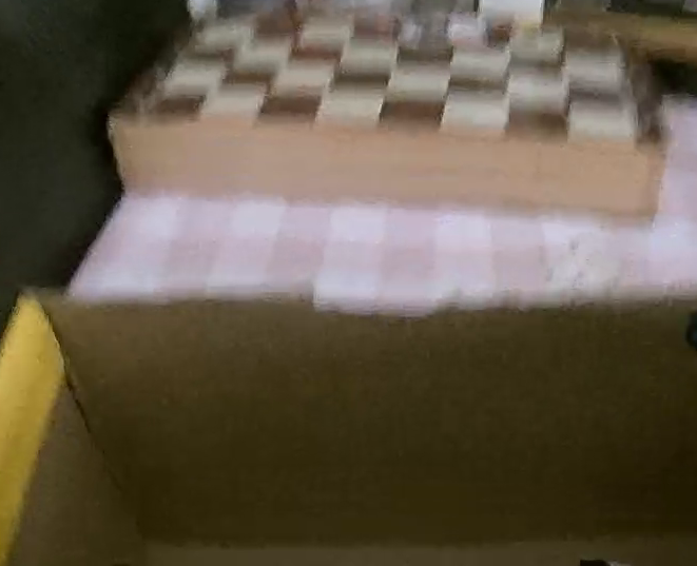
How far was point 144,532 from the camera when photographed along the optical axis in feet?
0.822

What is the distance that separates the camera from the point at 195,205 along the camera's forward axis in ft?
1.334

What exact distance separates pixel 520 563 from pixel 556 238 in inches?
6.93

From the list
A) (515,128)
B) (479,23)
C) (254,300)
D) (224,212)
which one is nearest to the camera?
(254,300)

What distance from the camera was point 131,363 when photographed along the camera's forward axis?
19.4cm

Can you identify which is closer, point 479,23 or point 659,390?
point 659,390

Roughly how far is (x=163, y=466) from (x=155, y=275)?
159 mm

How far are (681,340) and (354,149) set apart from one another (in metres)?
0.227

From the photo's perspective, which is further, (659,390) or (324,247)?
(324,247)

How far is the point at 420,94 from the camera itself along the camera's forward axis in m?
0.392

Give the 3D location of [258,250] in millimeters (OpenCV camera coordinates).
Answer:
(-43, -16, 374)

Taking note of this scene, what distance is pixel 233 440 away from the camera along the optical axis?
214 millimetres

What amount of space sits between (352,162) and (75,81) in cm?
17.7

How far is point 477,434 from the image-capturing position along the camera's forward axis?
0.687ft

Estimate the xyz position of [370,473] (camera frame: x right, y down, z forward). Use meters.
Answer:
(0.006, 0.055, 0.224)

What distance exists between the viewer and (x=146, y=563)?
25.0cm

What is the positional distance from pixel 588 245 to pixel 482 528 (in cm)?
17.3

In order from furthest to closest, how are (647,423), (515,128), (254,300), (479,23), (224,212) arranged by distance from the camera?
(479,23), (224,212), (515,128), (647,423), (254,300)

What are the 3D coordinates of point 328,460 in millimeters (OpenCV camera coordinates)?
(-6, 50, 220)

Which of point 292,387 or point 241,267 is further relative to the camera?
point 241,267

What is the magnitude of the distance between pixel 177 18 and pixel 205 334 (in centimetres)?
37.2

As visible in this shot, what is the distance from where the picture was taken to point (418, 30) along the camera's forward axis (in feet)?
1.482

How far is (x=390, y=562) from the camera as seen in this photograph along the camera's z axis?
24.8 centimetres
